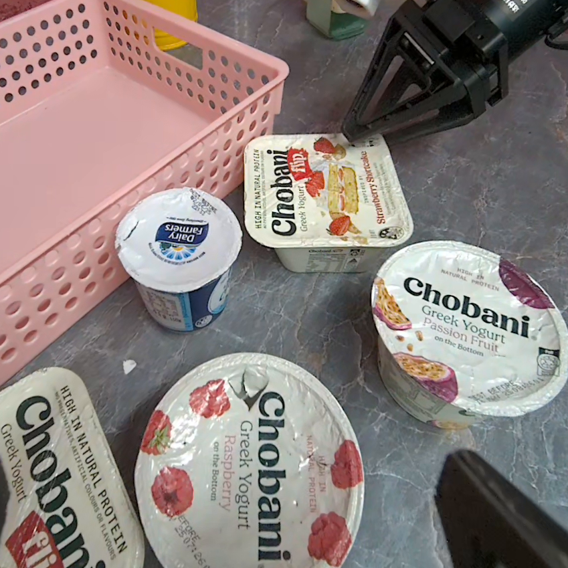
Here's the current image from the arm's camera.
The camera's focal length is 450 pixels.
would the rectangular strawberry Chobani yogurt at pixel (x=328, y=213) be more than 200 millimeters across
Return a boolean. false
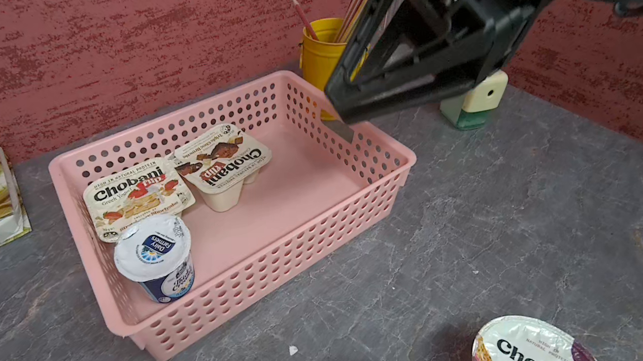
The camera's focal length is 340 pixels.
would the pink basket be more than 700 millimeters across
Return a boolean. false
